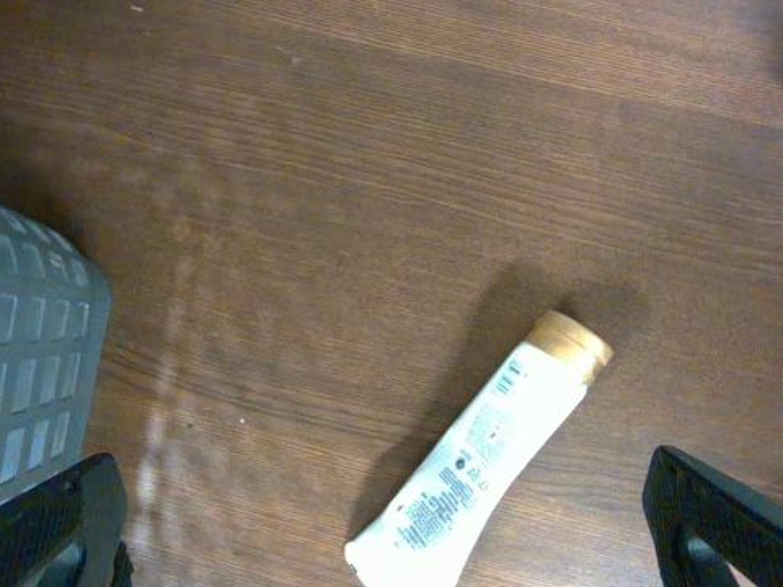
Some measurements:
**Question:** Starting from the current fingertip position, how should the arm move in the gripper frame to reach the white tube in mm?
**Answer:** 14 mm right, then 203 mm down, then 144 mm forward

